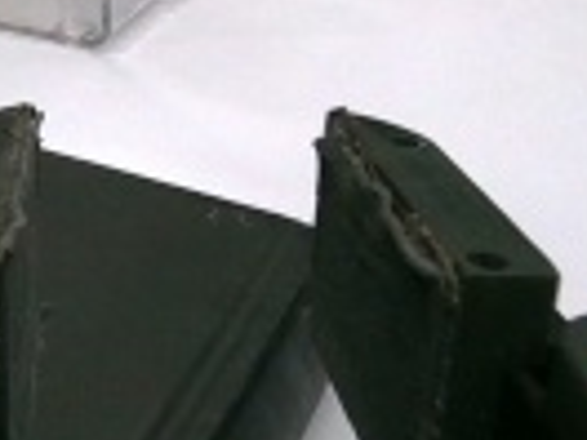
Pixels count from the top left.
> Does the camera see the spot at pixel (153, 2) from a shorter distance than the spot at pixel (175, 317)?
Nope.
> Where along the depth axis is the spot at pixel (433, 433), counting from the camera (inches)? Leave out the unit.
3.2
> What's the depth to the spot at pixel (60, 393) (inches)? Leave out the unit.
5.9
